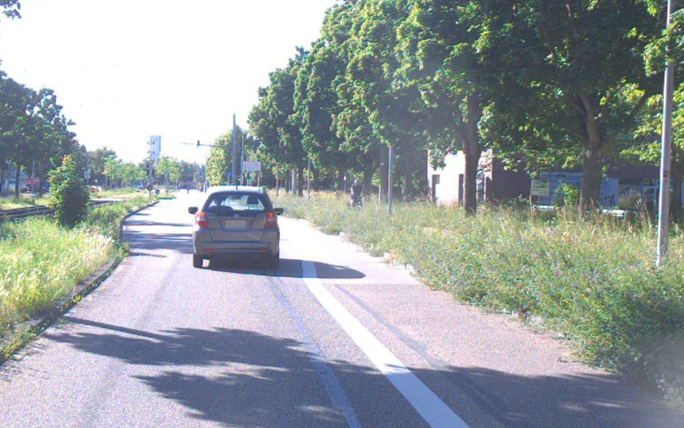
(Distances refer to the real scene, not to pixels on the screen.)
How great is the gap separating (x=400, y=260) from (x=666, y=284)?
11032 millimetres

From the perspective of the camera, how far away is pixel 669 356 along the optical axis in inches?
310

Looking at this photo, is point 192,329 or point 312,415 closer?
point 312,415

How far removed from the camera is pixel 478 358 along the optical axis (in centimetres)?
930

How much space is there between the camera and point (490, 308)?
1313 cm

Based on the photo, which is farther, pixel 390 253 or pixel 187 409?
pixel 390 253

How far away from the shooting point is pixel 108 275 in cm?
1688

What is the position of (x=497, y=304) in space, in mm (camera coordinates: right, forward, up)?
(1951, 13116, -1086)

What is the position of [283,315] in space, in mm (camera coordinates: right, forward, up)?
(-700, 12116, -1152)

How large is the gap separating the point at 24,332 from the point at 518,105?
16753mm

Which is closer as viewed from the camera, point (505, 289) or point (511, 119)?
point (505, 289)

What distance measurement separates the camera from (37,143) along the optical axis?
75.5 metres

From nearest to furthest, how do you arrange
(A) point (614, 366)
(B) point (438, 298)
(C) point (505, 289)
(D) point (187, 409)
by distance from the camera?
(D) point (187, 409)
(A) point (614, 366)
(C) point (505, 289)
(B) point (438, 298)

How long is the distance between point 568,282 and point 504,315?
5.05 feet

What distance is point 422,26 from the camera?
25.5 meters

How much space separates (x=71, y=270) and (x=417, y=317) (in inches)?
217

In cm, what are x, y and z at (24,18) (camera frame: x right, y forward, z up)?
(-429, 1345, 253)

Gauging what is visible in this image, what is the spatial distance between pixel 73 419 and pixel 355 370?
278cm

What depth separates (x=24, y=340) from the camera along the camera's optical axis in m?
9.40

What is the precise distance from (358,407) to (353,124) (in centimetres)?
4272

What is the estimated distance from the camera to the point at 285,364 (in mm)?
8791

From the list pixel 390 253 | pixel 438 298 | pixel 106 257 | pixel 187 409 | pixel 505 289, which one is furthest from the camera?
pixel 390 253

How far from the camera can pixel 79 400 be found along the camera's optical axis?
23.3ft
